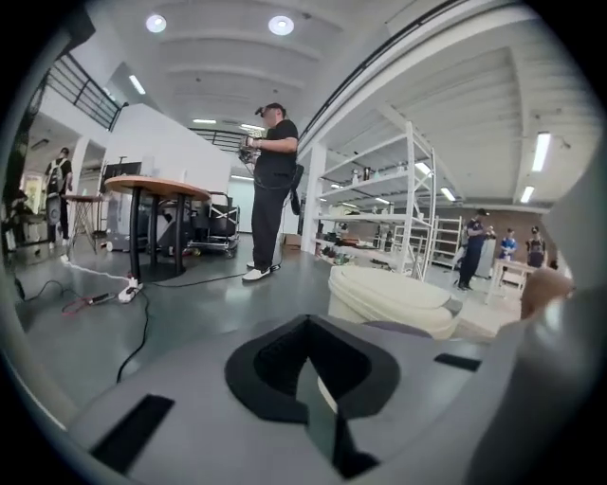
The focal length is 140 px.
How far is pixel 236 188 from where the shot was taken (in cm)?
512.9

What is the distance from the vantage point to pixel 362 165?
1874mm

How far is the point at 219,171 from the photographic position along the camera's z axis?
2869 millimetres

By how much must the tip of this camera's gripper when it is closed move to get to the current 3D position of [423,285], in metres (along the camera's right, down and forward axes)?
(0.255, 0.039, 0.147)

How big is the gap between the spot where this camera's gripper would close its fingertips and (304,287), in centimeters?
114.9

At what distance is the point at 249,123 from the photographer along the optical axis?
538.7 centimetres

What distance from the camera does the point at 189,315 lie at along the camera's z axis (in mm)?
589

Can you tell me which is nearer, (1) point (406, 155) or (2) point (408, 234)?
(2) point (408, 234)

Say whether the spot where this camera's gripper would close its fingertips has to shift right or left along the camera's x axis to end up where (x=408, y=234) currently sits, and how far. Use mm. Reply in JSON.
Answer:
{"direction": "right", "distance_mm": 892}

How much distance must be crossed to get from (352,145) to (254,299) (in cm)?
361.4

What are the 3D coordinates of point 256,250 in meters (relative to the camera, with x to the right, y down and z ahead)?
(-0.453, 0.059, 1.299)

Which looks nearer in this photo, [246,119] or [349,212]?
[349,212]

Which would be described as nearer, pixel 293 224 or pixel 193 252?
pixel 193 252

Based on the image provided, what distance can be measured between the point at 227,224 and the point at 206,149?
8.535 feet

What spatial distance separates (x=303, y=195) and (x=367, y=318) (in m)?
6.230

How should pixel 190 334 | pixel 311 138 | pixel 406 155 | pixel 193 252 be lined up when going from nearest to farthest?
pixel 190 334 → pixel 406 155 → pixel 193 252 → pixel 311 138

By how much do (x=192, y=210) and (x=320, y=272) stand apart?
1.766 m

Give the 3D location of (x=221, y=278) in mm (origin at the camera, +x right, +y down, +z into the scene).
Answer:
(-745, 303, 1154)

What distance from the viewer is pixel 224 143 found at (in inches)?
158.81

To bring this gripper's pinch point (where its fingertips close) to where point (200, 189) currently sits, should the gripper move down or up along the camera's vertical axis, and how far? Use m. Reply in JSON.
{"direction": "up", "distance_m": 0.485}

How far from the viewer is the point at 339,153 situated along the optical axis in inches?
130.41

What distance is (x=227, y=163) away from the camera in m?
2.922

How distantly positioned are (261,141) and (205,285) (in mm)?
1258

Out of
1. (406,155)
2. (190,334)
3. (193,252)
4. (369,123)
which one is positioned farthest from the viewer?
(369,123)

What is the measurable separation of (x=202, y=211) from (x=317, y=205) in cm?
213.8

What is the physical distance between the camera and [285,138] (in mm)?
1099

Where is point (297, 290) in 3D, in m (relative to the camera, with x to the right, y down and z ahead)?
(-0.062, 0.381, 1.143)
